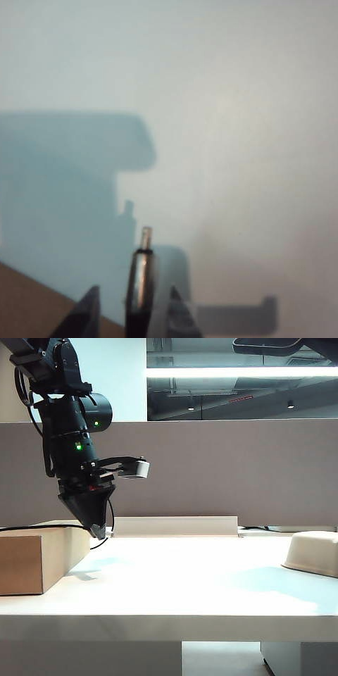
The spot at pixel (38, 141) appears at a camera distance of 0.148 metres.
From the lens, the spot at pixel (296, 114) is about 0.144 metres away.
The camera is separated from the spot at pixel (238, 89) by 0.143 metres.
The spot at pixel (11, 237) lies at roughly 0.154 metres from the camera.
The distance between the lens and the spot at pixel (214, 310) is 0.157 metres.
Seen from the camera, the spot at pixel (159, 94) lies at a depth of 0.144 metres.
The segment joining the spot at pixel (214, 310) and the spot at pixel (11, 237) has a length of 0.105 metres.
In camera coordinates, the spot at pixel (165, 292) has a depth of 0.156 metres.
